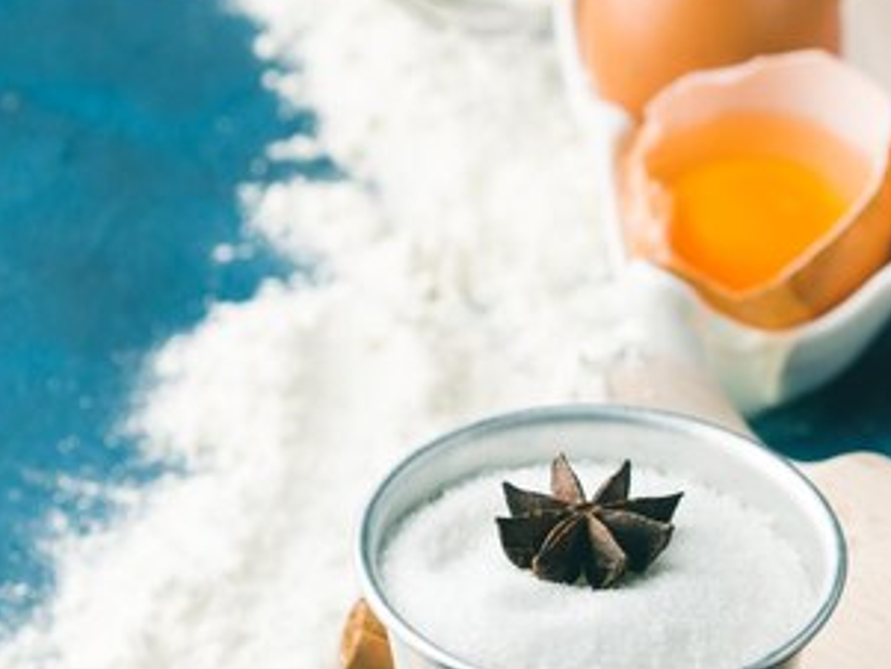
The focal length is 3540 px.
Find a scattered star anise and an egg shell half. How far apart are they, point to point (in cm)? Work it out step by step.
Scattered star anise: pixel (584, 528), depth ≈ 46.2 cm
Egg shell half: pixel (794, 102), depth ≈ 60.1 cm
Offset across the image ≈ 7.2 cm
Depth offset = 60.1 - 46.2 = 13.9 cm
Straight-line distance = √(offset across the image² + depth offset²) = √(7.2² + 13.9²) = 15.7 cm
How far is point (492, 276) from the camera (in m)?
0.619
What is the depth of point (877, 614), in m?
0.508
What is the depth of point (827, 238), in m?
0.572
